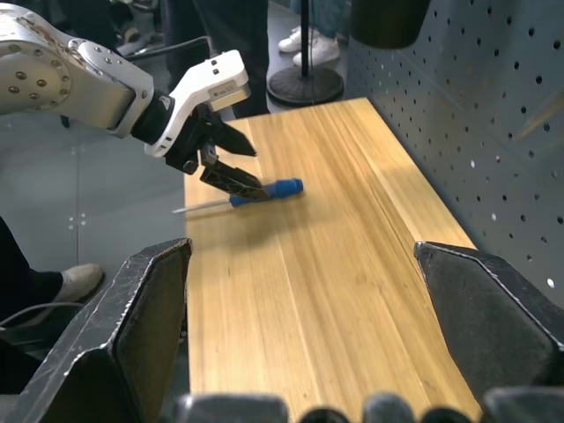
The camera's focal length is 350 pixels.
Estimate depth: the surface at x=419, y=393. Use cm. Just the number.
26.1

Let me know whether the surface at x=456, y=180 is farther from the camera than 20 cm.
Yes.

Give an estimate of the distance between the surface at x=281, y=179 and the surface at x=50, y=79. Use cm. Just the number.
26.0

